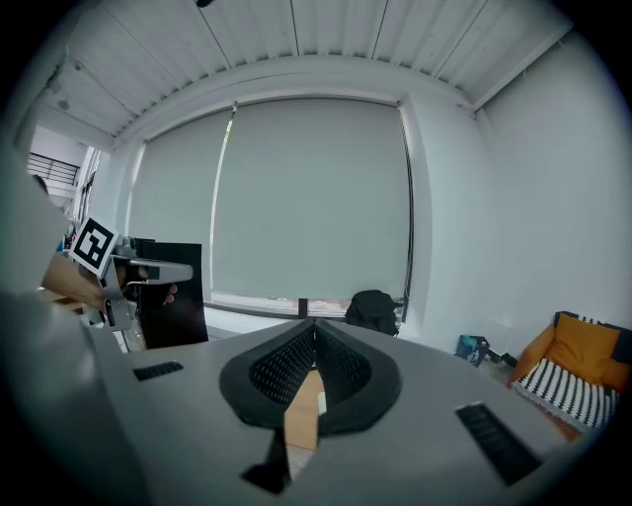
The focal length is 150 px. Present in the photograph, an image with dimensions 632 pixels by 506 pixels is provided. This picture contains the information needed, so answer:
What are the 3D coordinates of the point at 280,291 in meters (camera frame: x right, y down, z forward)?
(-0.288, 0.320, 1.160)

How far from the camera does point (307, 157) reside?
1124mm

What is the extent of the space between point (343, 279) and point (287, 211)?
2.236 ft

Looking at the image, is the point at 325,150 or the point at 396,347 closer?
the point at 396,347

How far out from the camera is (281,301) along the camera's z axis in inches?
51.56

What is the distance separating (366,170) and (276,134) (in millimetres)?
851

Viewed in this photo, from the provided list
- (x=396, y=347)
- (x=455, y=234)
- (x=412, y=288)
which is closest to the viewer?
(x=396, y=347)

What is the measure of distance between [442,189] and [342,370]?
1.37 metres

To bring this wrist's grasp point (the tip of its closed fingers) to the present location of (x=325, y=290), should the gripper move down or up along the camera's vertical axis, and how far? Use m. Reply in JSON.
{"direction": "down", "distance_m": 0.254}

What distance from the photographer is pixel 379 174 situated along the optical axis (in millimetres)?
1128

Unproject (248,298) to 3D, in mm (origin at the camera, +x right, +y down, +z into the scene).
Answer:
(-652, 455, 1320)

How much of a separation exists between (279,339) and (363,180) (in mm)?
1289

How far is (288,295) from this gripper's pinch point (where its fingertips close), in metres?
1.12

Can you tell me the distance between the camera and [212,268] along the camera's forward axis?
3.827ft

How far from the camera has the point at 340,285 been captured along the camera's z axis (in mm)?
1159

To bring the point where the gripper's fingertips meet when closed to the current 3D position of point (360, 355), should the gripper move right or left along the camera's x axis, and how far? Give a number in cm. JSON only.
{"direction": "right", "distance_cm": 2.9}

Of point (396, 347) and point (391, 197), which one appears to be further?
point (391, 197)

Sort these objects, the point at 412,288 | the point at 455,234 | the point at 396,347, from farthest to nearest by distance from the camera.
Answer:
the point at 412,288
the point at 455,234
the point at 396,347

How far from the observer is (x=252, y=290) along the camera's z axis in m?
1.16

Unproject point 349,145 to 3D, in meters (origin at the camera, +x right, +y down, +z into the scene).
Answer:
(0.274, -0.902, 1.119)

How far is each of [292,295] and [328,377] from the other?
3.686ft

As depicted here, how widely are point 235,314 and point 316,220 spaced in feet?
3.57

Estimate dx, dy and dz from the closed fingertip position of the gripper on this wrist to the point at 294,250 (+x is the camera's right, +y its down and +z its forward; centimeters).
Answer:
(-16.5, -5.7, 104.3)

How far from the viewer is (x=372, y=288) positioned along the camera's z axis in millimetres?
1163

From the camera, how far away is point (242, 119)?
1.11 metres

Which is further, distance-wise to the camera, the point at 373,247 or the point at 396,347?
the point at 373,247

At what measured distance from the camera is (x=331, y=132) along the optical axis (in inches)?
43.90
